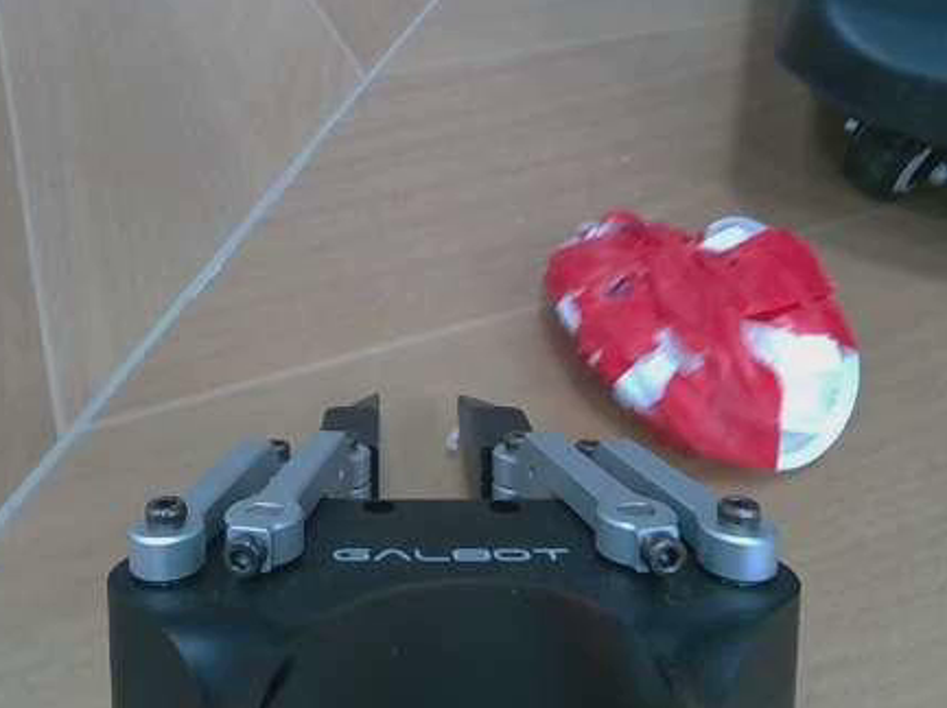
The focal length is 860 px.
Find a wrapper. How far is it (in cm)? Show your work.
Pixel: (700, 337)
Edge pixels: (568, 334), (859, 349)
Size in pixels = √((859 − 568)² + (349 − 334)²) = 291 px
Actual size ≈ 7.7 cm
Distance from the camera = focal length × actual size / size in pixels = 860 × 7.7 / 291 = 22.8 cm
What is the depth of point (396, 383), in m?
0.245
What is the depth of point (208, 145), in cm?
32.2
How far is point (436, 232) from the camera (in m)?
0.294
